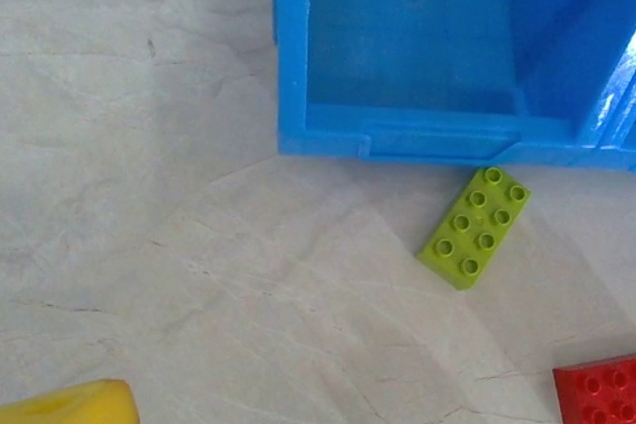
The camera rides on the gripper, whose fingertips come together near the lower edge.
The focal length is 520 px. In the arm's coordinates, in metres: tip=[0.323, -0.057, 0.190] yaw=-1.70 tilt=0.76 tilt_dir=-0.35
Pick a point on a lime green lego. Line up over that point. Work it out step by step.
Lime green lego: at (463, 244)
Spot straight below the gripper: (318, 379)
Error right in the picture ~ 0.070 m
Error up in the picture ~ 0.067 m
Picture right, in the arm's axes = (cos(yaw), sin(yaw)) = (cos(-1.70), sin(-1.70)) = (-0.129, -0.992)
Picture up, in the arm's axes = (-sin(yaw), cos(yaw)) = (0.992, -0.129)
Move = error right * picture right + error up * picture up = 0.070 * (-0.129, -0.992) + 0.067 * (0.992, -0.129) = (0.057, -0.078) m
New position = tip + move = (0.323, -0.057) + (0.057, -0.078) = (0.380, -0.135) m
Length of the move = sqrt(0.057**2 + (-0.078)**2) = 0.097 m
Lined up before the move (within 0.02 m)? 0.097 >= 0.02, so no
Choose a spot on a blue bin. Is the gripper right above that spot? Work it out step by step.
Blue bin: at (475, 32)
Spot straight below the gripper: (318, 379)
Error right in the picture ~ 0.089 m
Error up in the picture ~ 0.202 m
Picture right, in the arm's axes = (cos(yaw), sin(yaw)) = (cos(-1.70), sin(-1.70)) = (-0.129, -0.992)
Picture up, in the arm's axes = (-sin(yaw), cos(yaw)) = (0.992, -0.129)
Move = error right * picture right + error up * picture up = 0.089 * (-0.129, -0.992) + 0.202 * (0.992, -0.129) = (0.189, -0.114) m
New position = tip + move = (0.323, -0.057) + (0.189, -0.114) = (0.512, -0.171) m
Length of the move = sqrt(0.189**2 + (-0.114)**2) = 0.221 m
Lined up (within 0.02 m)? 0.221 >= 0.02, so no
